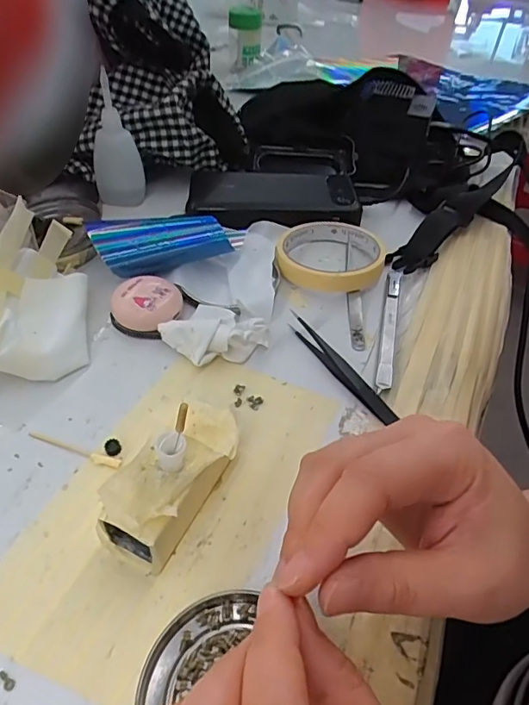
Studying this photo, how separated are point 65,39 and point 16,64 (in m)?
0.07

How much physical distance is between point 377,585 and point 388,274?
0.970ft

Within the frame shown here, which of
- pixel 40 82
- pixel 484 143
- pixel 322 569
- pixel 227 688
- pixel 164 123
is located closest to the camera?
pixel 227 688

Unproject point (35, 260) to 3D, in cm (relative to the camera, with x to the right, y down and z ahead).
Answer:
(-15.9, -6.4, 34.4)

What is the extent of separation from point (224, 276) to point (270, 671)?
298 millimetres

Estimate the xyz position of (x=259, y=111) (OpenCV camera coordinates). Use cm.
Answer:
(-0.5, -25.9, 53.3)

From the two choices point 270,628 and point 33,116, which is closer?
point 270,628

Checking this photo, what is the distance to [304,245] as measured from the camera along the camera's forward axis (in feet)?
1.44

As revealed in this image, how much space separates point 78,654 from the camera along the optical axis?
0.21 meters

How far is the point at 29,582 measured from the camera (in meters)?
0.23

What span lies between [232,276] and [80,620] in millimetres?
252

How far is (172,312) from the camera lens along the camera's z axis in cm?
34.7

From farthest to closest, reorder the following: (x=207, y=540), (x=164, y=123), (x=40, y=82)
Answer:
(x=40, y=82), (x=164, y=123), (x=207, y=540)

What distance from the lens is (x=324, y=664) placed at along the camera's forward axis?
0.15m

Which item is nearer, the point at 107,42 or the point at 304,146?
the point at 107,42

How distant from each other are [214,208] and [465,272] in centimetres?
22.5

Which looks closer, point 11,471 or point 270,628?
point 270,628

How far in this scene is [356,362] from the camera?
0.34m

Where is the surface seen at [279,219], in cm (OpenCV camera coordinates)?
(1.3, -11.9, 44.2)

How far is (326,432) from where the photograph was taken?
302mm

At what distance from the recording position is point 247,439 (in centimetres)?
29.5

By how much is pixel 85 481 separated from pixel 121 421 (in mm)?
43

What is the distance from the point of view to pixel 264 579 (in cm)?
23.8
